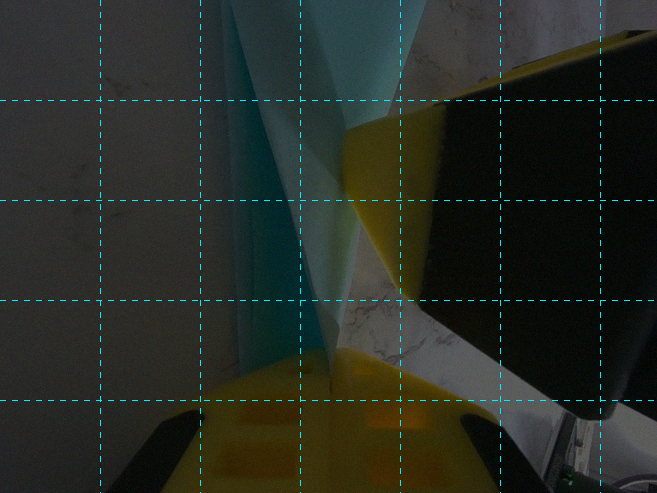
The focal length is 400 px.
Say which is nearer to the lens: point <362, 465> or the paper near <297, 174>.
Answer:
Point <362, 465>.
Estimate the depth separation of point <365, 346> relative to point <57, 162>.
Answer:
0.063 m.
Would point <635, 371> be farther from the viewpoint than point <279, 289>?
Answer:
No.
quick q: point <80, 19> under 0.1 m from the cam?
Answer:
Yes.
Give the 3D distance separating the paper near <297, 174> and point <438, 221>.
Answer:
0.033 m.
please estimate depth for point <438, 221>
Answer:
0.065 m.
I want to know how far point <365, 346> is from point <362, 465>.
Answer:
0.066 m.
